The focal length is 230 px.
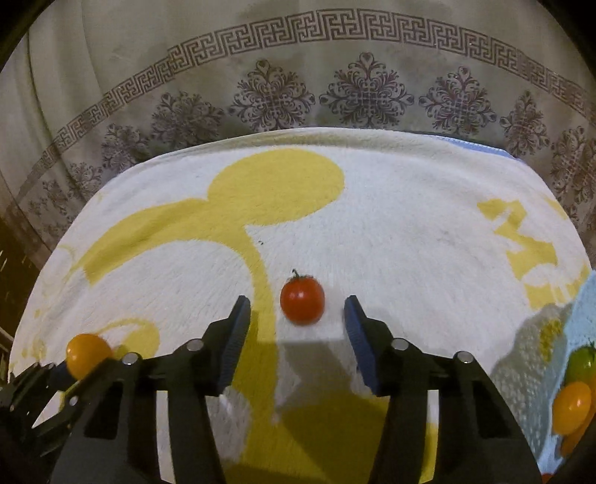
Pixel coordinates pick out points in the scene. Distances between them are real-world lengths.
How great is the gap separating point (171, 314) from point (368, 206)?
182 millimetres

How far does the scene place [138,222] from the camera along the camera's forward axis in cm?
21.9

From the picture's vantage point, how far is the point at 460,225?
0.149 m

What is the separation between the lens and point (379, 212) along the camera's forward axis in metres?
0.180

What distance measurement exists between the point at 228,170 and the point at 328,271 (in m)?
0.186

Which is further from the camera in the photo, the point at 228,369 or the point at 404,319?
the point at 404,319

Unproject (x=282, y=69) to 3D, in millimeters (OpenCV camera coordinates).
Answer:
(-20, -260, 270)

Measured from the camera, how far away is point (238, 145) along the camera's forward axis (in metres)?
0.299

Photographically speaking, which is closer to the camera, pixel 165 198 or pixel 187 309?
pixel 187 309

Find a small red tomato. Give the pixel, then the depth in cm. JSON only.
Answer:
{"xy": [302, 301], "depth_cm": 12.3}

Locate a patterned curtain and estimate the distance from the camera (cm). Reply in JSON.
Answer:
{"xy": [298, 93], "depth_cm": 30.1}

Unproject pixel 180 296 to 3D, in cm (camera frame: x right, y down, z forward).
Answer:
(-9.0, 4.1, 15.8)

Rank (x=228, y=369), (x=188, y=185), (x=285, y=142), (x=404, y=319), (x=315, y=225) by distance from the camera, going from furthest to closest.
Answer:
1. (x=285, y=142)
2. (x=188, y=185)
3. (x=315, y=225)
4. (x=404, y=319)
5. (x=228, y=369)

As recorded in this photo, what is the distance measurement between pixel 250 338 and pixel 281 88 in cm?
34.4

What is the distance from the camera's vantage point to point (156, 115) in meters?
0.330

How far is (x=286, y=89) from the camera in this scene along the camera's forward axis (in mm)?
299

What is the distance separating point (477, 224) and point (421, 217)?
52mm

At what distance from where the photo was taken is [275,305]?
0.145m

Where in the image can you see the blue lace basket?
(581, 309)

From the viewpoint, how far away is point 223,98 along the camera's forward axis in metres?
0.305
